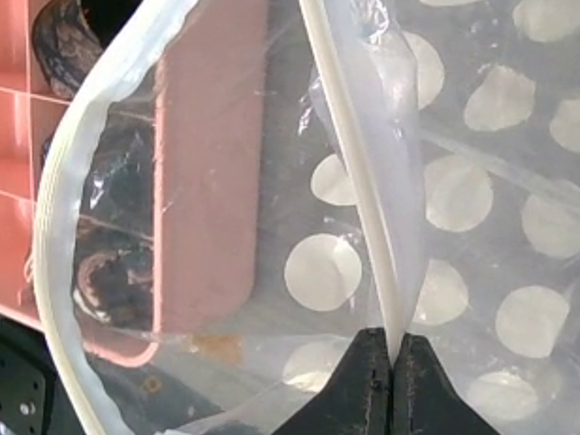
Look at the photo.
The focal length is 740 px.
> What is the depth value of the white zipper strip at 339,91? I need it in inches.
5.8 inches
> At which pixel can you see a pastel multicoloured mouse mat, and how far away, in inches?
The camera can't see the pastel multicoloured mouse mat from here.
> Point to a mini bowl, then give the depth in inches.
I can't find the mini bowl in this picture.
> With the spot at 347,411 as zero, what's the depth of the spot at 17,243? I need it in inches.
17.4 inches
